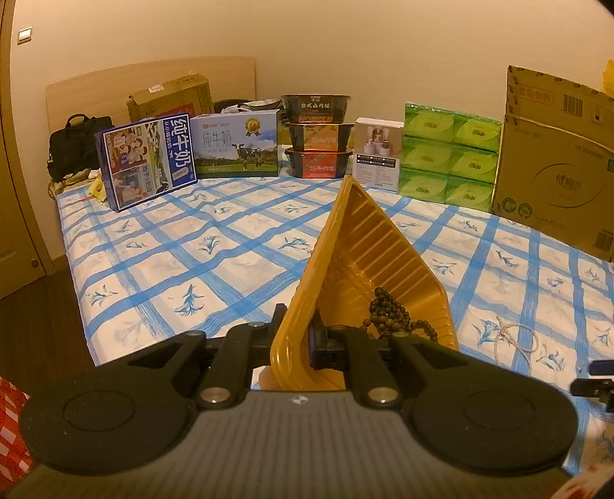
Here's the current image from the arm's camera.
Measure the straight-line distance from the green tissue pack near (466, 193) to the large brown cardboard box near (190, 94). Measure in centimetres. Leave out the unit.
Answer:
131.9
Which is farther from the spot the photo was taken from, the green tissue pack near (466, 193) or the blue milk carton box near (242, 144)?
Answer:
blue milk carton box
